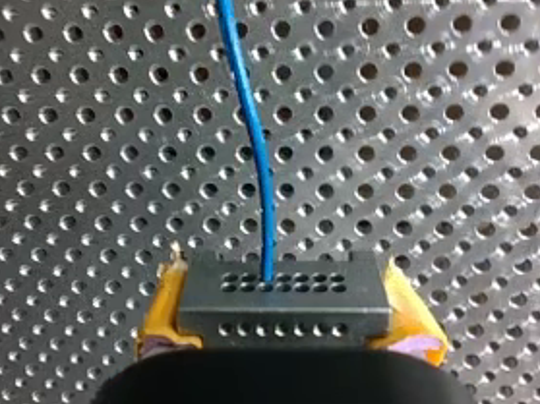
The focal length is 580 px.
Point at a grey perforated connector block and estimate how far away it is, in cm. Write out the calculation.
Location: (320, 308)
Edge pixels: (180, 300), (386, 300)
Apparent size = 386 − 180 = 206 px
Physical size ≈ 4.3 cm
Distance from the camera = focal length × physical size ÷ apparent size = 580 × 4.3 ÷ 206 = 12.1 cm
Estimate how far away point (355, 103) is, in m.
0.277
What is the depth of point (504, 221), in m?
0.291
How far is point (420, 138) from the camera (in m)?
0.280
